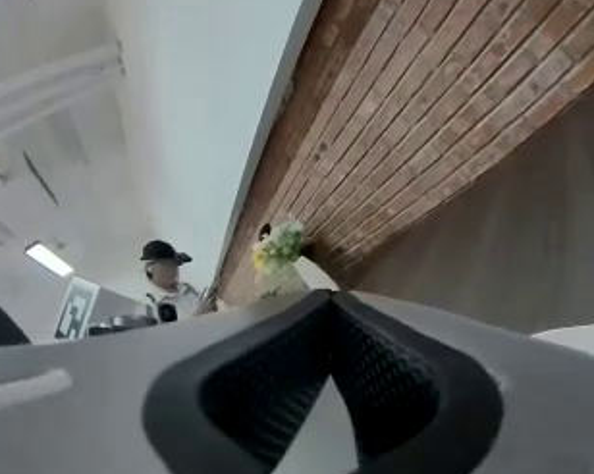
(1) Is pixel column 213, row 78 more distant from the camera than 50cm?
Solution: yes
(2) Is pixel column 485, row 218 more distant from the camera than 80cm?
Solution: no
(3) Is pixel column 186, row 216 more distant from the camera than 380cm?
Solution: no
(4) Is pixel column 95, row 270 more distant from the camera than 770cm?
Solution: no
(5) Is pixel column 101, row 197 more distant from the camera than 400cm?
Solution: no
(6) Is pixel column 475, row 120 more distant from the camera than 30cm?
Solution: yes
